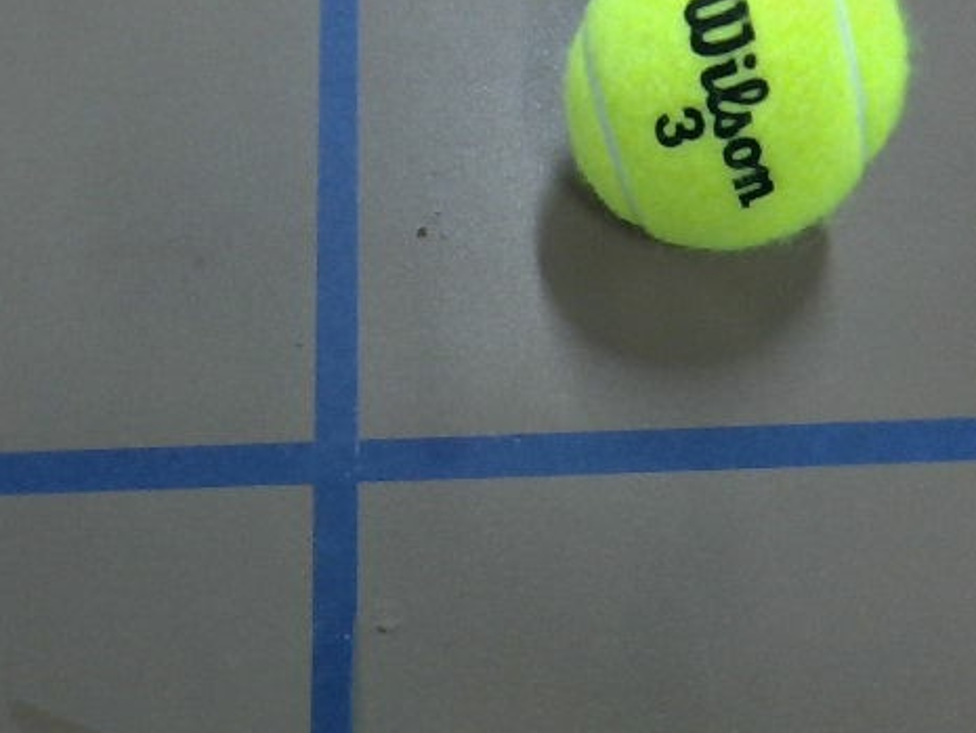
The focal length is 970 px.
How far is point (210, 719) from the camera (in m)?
0.21
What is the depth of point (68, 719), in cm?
21.0
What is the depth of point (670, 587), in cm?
21.4
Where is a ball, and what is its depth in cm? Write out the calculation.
Pixel: (739, 70)
Edge pixels: (565, 96), (903, 96)
Size in the image = 903 − 565 = 338 px
True size ≈ 6.6 cm
Depth = focal length × true size ÷ size in the image = 970 × 6.6 ÷ 338 = 18.9 cm
